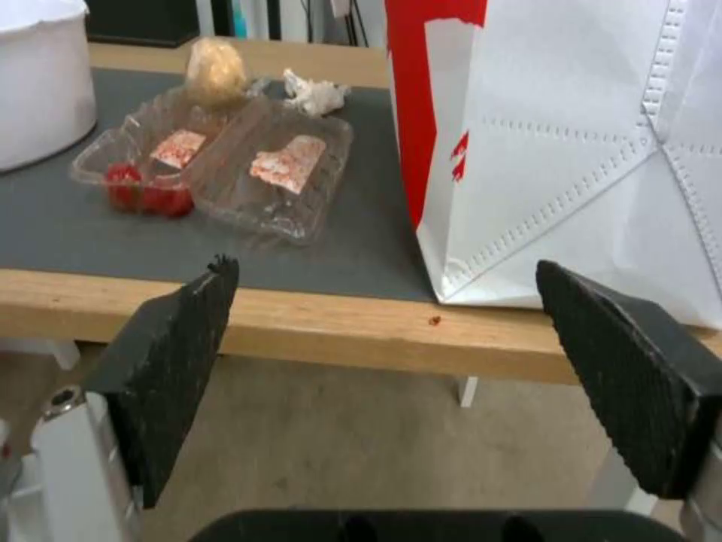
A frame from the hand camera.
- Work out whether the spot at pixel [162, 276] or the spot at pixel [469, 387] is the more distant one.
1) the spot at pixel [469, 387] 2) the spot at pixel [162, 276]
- 1
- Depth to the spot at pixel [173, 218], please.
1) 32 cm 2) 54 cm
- 1
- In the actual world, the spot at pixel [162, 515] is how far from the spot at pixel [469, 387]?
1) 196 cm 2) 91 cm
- 2
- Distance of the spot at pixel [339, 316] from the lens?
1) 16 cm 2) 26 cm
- 2
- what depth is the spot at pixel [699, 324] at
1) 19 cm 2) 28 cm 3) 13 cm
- 2
